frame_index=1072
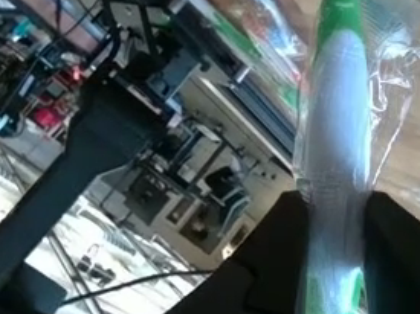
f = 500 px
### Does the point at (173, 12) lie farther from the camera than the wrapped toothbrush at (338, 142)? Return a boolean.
true

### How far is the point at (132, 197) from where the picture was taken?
514.6 cm

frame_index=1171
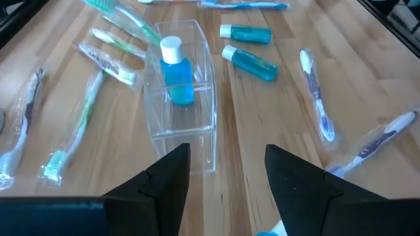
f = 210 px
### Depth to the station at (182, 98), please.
28.1 cm

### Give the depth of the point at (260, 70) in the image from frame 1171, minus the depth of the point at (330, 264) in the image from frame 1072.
22.9 cm

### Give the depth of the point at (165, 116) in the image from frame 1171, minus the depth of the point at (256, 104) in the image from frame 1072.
-31.5 cm

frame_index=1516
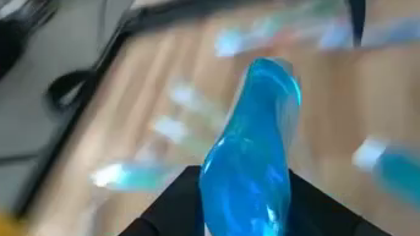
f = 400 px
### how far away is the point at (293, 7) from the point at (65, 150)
39.0 cm

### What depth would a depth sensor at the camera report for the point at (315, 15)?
53.9 cm

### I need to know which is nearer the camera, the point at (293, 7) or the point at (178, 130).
the point at (178, 130)

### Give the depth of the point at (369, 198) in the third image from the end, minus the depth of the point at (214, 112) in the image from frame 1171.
-18.7 cm

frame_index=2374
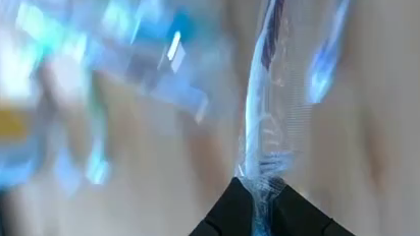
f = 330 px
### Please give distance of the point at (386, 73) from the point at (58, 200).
42.8 cm

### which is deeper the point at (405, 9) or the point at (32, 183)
the point at (32, 183)

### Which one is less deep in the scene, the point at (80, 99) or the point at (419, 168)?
the point at (419, 168)

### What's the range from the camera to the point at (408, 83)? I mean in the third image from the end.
31.3 cm

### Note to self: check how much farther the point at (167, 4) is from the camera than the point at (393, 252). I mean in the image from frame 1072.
41.3 cm

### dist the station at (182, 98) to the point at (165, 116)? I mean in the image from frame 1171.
3.3 cm

